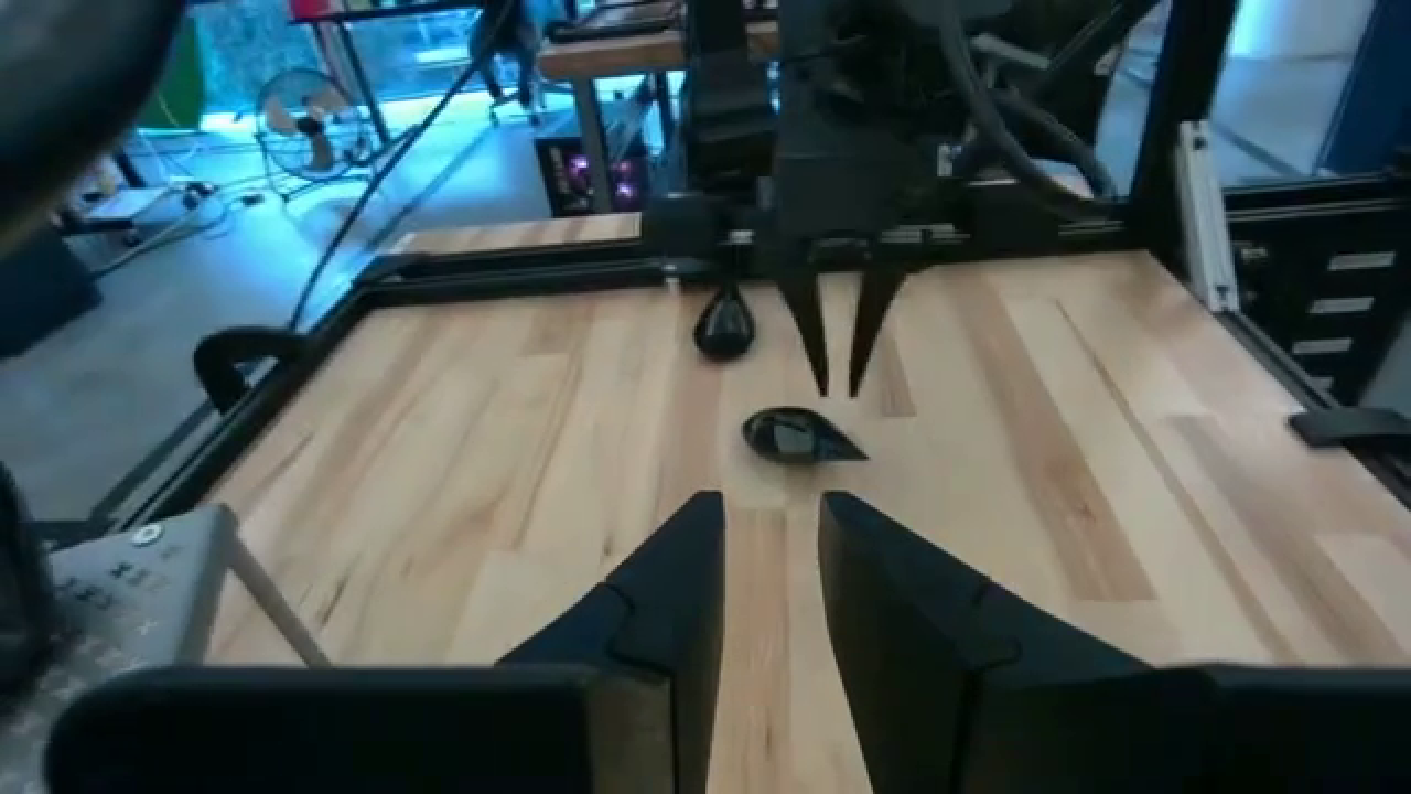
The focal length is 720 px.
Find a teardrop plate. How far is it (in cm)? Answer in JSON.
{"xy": [799, 433], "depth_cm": 45.2}
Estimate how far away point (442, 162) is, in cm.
394.0
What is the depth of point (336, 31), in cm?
380.9
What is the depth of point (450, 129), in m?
4.365
